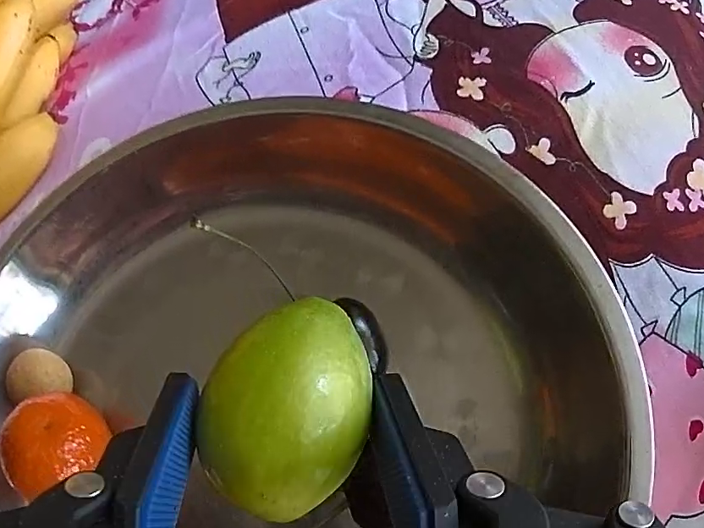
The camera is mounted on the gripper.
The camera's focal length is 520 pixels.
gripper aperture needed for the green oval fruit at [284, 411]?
roughly 47 millimeters
